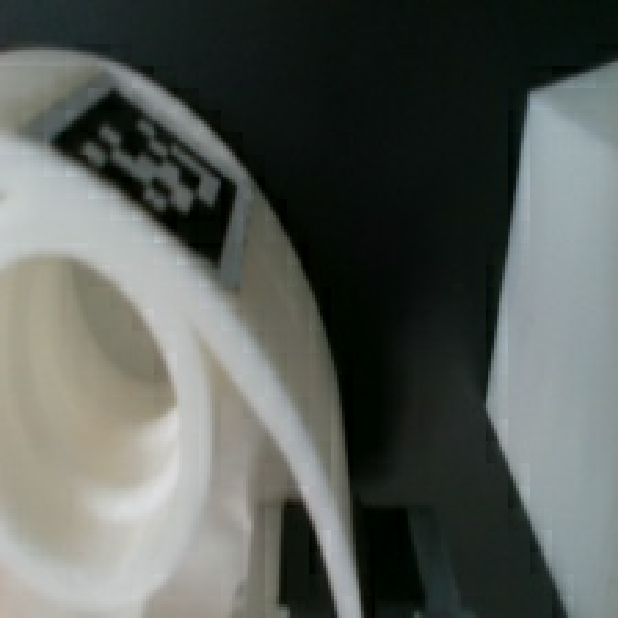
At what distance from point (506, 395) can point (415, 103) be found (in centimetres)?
3.4

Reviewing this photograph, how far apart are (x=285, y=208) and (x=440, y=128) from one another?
0.090 ft

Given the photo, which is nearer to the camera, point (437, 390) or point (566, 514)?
point (566, 514)

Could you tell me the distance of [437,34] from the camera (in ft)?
0.232

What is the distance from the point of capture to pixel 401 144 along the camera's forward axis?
75 mm

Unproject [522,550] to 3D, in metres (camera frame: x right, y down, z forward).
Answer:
(0.046, 0.030, 0.095)

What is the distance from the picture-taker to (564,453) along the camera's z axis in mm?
62

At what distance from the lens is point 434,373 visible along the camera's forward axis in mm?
85

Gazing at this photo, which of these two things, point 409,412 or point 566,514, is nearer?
point 566,514

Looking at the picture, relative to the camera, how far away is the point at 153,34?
2.77 inches

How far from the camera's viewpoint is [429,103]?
0.240 feet

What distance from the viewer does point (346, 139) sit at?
0.243ft

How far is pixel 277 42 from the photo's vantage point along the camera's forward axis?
0.071m

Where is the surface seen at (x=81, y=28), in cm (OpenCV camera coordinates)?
(-3.7, -2.5, 7.0)

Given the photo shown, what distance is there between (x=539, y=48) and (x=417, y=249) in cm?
2.6

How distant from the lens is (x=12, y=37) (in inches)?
2.74

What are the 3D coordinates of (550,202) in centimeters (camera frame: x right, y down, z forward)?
(3.6, -0.9, 6.6)

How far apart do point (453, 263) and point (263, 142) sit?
0.036 m

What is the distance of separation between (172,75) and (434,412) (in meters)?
0.060
